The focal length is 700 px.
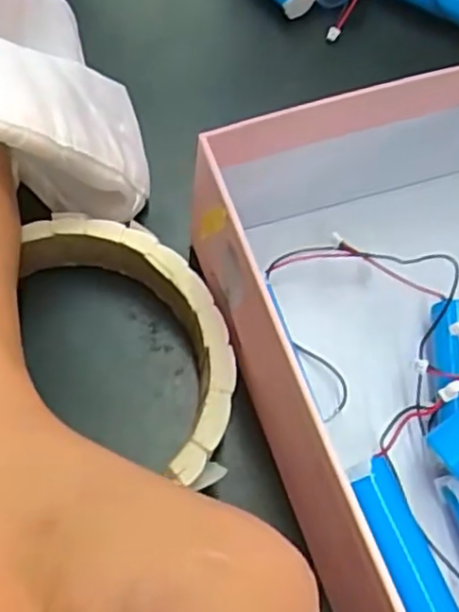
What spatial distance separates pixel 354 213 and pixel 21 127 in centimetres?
12.6

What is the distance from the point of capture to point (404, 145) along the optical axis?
0.751ft

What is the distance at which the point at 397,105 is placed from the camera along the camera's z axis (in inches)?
8.22

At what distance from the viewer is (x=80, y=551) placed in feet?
0.321

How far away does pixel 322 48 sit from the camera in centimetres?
28.8

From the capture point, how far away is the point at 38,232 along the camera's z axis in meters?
0.213

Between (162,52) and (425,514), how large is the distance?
0.196 meters

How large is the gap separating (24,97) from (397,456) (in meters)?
0.147

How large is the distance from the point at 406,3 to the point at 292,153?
4.95 inches

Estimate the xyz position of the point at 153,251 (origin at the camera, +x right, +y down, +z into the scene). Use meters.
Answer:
(-0.024, -0.017, 0.214)

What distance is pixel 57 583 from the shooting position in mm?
95

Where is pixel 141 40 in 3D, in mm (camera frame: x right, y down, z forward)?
(-37, -111, 281)

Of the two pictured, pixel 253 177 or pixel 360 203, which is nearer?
pixel 253 177

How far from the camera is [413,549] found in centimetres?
19.1

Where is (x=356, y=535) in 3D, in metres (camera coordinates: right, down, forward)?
(0.026, 0.047, 0.150)

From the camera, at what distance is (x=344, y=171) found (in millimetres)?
230

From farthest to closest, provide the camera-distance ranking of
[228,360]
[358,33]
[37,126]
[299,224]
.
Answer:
[358,33], [299,224], [228,360], [37,126]

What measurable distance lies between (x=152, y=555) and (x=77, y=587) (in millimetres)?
11

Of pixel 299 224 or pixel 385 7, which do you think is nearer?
pixel 299 224

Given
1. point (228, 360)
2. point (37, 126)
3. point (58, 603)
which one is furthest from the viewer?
point (228, 360)

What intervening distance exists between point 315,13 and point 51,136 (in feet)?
0.503

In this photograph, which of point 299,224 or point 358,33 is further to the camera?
point 358,33

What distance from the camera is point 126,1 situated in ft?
0.927
